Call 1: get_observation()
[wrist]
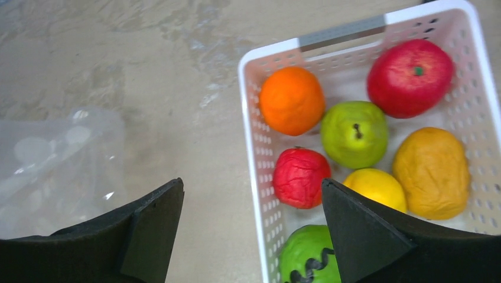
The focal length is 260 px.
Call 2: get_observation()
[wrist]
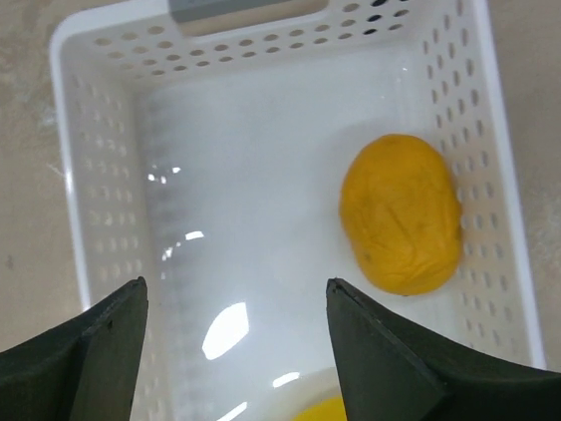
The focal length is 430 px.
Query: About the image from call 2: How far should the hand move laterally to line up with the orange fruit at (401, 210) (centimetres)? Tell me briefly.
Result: 8.2 centimetres to the right, more or less.
